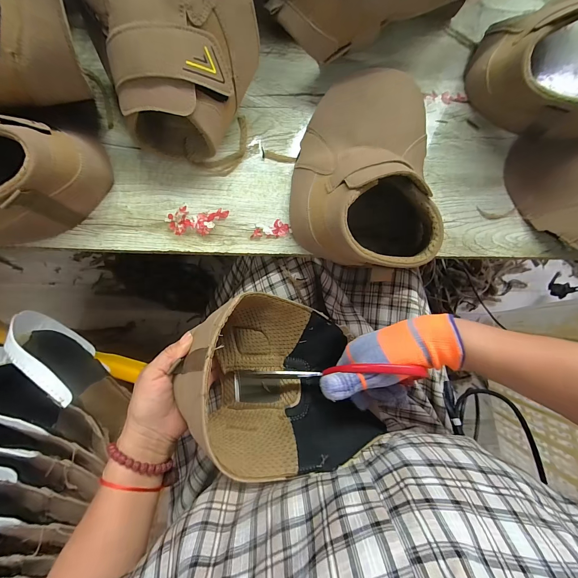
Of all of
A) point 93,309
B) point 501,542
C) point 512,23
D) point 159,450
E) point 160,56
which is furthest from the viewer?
point 93,309

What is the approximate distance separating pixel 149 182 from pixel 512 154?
46.9 cm

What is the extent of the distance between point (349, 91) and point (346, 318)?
281mm

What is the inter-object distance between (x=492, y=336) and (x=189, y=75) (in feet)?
1.189

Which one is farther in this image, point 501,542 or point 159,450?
point 159,450

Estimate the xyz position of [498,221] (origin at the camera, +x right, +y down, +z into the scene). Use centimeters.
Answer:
(27.5, -8.9, 36.7)

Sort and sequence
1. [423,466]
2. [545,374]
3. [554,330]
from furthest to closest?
[554,330], [545,374], [423,466]

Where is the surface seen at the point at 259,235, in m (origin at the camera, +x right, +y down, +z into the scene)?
(-0.037, -0.067, 0.346)

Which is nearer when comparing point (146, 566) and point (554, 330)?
point (146, 566)

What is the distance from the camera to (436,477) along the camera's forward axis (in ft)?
0.625

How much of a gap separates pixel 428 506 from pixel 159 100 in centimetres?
38.8

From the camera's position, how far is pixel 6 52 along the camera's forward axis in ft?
0.791

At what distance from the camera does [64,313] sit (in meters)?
0.843

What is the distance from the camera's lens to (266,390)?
333 mm

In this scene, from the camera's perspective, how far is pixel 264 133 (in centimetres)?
36.0

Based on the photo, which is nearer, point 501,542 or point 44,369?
point 501,542

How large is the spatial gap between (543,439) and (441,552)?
2.495 feet

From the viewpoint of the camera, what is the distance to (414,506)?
167mm

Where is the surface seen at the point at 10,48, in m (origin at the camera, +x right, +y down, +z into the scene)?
(-0.239, -0.207, 0.241)

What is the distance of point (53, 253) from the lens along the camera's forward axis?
2.832 ft

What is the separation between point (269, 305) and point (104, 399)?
333mm

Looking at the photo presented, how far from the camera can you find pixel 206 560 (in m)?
0.182

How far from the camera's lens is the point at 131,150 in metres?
0.346
